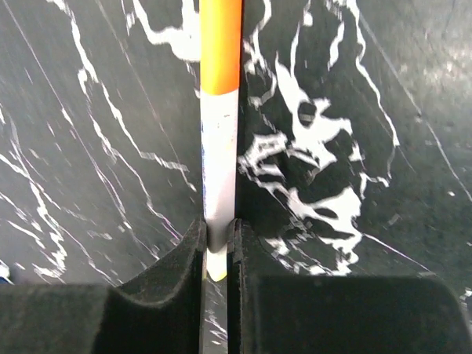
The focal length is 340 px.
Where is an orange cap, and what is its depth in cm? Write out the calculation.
Location: (219, 10)
Endpoints: (201, 45), (240, 45)
Span in pixels = 240 − 201 = 39 px
Actual span ≈ 1.1 cm
Distance from the camera = focal length × actual span ÷ span in pixels = 340 × 1.1 ÷ 39 = 9.6 cm
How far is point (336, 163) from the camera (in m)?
0.122
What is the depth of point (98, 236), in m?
0.181
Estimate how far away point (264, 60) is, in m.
0.107
